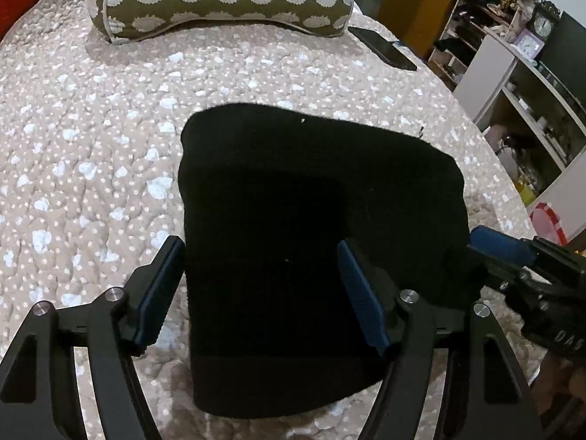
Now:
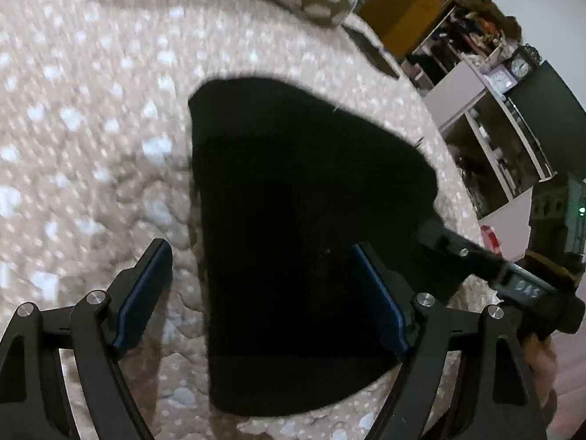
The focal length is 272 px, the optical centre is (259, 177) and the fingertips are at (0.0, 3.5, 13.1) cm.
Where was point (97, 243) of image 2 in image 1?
[113, 269]
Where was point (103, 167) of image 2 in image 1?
[117, 207]
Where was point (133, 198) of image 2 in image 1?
[141, 230]
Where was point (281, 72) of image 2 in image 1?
[282, 91]
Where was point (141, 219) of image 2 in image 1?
[147, 247]
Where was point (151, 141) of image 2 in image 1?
[154, 180]
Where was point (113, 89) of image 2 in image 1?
[121, 139]
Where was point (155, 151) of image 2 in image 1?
[158, 189]
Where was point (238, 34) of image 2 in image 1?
[237, 65]
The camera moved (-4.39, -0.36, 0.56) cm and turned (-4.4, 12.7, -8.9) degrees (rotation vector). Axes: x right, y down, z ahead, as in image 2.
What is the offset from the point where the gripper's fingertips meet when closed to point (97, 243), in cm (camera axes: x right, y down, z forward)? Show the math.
Same point in image 1: (113, 269)
Lens distortion: too large to triangulate
Depth by eye ≈ 11.2 cm
Right of the camera ≈ -7.9 cm
Down from the camera ≈ 3.2 cm
From the fingertips = (right, down, depth) - fingertips = (-7.9, 3.2, 11.2) - (0.0, 3.5, 13.1) = (-7.9, -0.3, -1.9) cm
Between the fingers? no
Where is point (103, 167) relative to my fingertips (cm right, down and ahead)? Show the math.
Same point in image 1: (117, 207)
Lens distortion: significant, but it mostly cancels in the depth
Without the rotation = (117, 207) rotated by (4.4, -12.7, 8.9) degrees = (27, 158)
Parallax in x = 27 - 103 = -76 px
Pixels from centre = 27 - 259 = -232 px
Depth = (focal length * move right - pixels from centre * move ahead) / parallax = (272 * (-4.39) - (-232) * 0.56) / (-76) = (-1194.08 - (-129.92)) / (-76) = -1064.16 / (-76) = 14.0 cm
Right of the camera ≈ -9.2 cm
Down from the camera ≈ -0.6 cm
From the fingertips = (right, down, depth) - fingertips = (-9.2, -0.6, 14.0) - (0.0, 3.5, 13.1) = (-9.2, -4.1, 0.9) cm
Between the fingers? no
